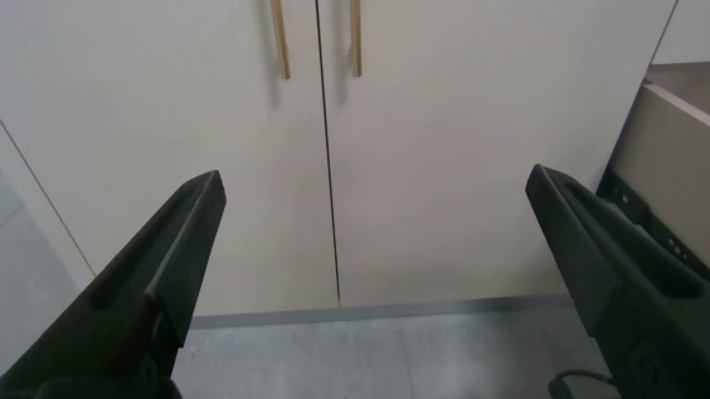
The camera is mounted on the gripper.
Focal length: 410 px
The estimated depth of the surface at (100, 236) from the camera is 58.4 centimetres.
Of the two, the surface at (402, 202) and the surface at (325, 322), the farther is the surface at (325, 322).
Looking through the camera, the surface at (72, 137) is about 48.8 centimetres away.
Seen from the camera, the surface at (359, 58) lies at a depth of 44.7 centimetres.
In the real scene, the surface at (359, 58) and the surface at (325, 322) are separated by 54.0 centimetres, point to point.
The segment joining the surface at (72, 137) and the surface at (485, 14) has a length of 50.5 centimetres.
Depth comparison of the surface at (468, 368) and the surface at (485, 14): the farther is the surface at (468, 368).
